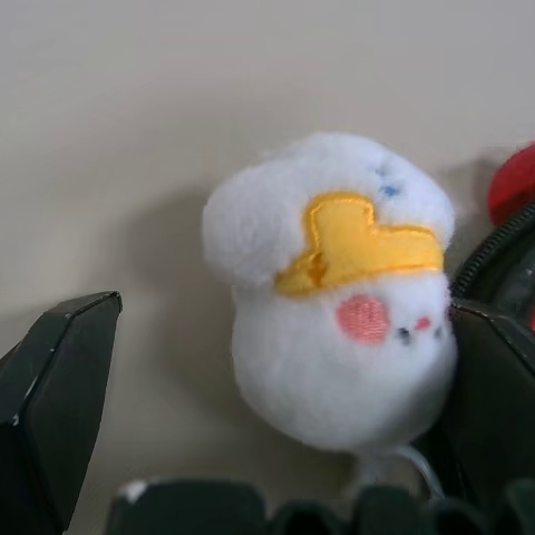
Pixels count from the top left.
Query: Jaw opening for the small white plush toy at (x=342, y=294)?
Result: 1.7 inches wide.
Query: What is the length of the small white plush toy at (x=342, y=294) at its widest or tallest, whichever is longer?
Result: About 2.5 inches.
